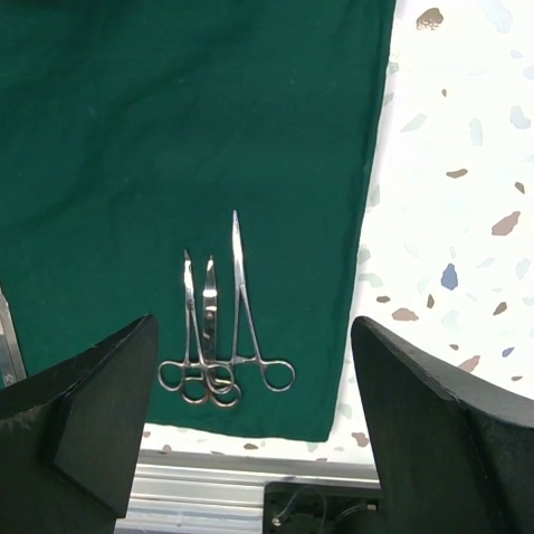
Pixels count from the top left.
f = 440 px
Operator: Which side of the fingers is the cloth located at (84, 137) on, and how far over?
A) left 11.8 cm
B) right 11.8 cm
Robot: A
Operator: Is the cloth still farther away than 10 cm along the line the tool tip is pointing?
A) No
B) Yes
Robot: B
